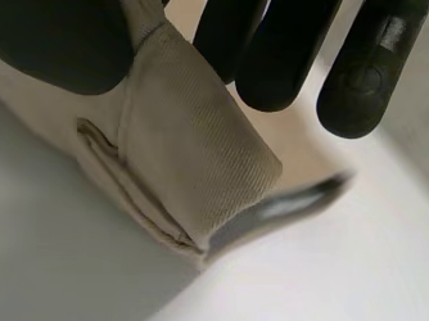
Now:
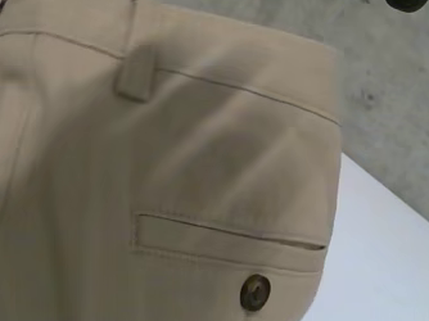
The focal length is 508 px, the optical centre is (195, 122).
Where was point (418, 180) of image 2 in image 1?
out of view
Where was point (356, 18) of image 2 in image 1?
out of view
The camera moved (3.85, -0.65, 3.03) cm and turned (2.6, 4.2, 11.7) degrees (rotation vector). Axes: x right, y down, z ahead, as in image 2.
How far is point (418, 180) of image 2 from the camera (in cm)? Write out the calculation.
Match in image 1: out of view, so can't triangulate
Depth: about 62.1 cm
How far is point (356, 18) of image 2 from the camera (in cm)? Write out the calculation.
Match in image 1: out of view, so can't triangulate
Depth: about 62.2 cm
